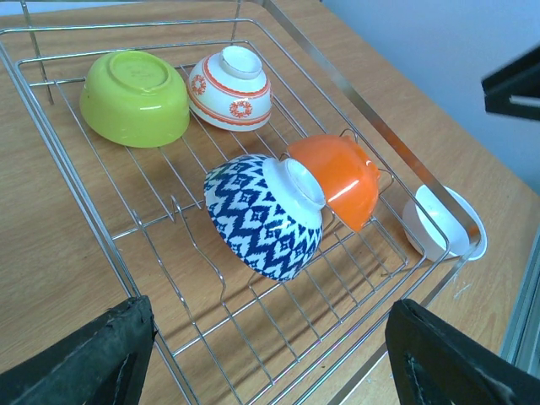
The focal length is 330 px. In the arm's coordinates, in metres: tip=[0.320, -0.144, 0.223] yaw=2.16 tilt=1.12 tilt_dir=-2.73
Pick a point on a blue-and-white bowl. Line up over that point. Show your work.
Blue-and-white bowl: at (262, 215)
Going straight down, the gripper lands at: (175, 392)
Offset right in the picture ≈ 0.028 m
Offset up in the picture ≈ 0.100 m
Picture right, in the arm's axes = (cos(yaw), sin(yaw)) = (cos(2.16), sin(2.16)) = (-0.556, 0.831)
Picture up, in the arm's axes = (-sin(yaw), cos(yaw)) = (-0.831, -0.556)
Move = offset right × picture right + offset up × picture up = 0.028 × (-0.556, 0.831) + 0.100 × (-0.831, -0.556) = (-0.099, -0.032) m
New position = tip + move = (0.320, -0.144) + (-0.099, -0.032) = (0.221, -0.176) m
Length of the move = √((-0.099)² + (-0.032)²) = 0.104 m
Lined up before moving (within 0.02 m)? 0.104 ≥ 0.02, so no
